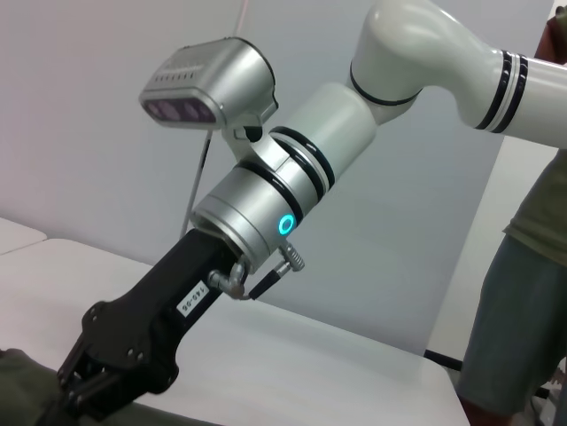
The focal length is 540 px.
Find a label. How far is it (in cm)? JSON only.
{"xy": [199, 290], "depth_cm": 35.3}
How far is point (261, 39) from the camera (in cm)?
73.2
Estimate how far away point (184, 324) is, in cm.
35.0
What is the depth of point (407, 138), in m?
0.739
